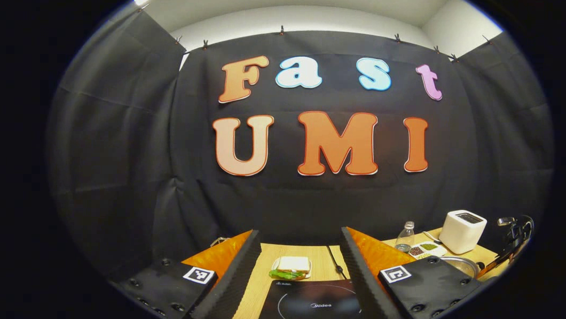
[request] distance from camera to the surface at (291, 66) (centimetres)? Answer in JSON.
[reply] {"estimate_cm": 76}
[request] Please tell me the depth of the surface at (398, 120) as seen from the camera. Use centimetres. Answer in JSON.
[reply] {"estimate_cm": 63}
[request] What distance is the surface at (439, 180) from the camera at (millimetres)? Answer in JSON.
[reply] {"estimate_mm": 561}
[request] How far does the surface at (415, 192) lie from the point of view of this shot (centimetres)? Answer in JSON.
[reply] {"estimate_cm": 60}
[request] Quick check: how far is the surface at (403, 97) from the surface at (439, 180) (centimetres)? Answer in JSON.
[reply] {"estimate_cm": 50}
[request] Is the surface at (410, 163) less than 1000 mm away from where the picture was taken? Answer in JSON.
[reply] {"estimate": true}
